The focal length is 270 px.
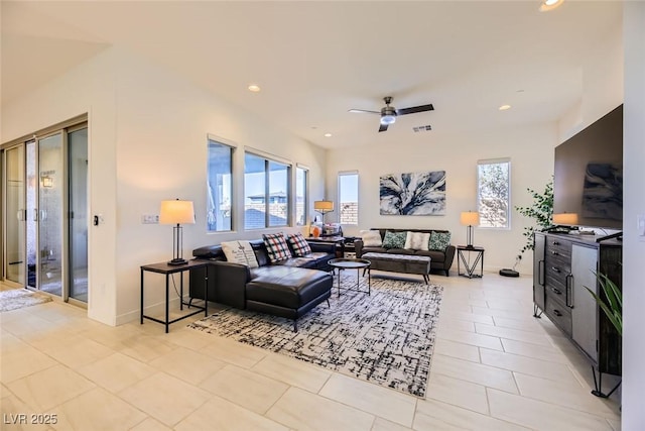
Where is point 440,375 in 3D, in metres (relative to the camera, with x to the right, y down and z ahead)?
(0.91, 1.24, 2.08)

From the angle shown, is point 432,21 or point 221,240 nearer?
point 432,21

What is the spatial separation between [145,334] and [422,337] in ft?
9.25

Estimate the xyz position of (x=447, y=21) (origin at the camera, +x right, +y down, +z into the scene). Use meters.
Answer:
(1.16, -1.79, 2.49)

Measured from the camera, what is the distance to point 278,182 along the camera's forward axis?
5.97 m

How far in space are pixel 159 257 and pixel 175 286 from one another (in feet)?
1.45

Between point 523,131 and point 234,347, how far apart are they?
6538mm

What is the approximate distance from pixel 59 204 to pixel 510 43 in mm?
5862

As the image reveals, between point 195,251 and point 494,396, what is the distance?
137 inches

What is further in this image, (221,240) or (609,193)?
(221,240)

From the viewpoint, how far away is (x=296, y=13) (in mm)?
2416

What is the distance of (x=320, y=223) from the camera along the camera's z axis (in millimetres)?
7043

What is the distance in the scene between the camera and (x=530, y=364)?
2.24 meters

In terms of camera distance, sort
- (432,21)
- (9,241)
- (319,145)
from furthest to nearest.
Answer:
(319,145) > (9,241) > (432,21)

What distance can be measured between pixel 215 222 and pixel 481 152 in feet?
18.7

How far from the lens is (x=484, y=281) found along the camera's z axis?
5.01m

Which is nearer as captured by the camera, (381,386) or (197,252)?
(381,386)

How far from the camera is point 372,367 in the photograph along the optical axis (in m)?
2.18

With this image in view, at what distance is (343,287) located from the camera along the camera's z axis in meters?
4.60

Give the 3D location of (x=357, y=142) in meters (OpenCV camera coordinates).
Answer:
(0.89, -1.87, 6.93)

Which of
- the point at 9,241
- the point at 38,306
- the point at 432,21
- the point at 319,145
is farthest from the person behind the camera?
the point at 319,145

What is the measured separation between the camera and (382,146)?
6992 millimetres

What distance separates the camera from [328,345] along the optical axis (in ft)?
8.34
